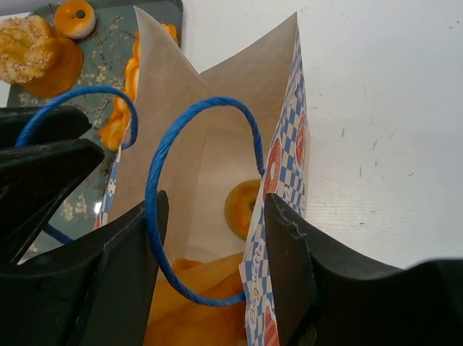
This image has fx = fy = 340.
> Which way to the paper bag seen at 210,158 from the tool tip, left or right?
Left
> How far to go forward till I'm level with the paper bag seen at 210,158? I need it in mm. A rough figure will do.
234 mm
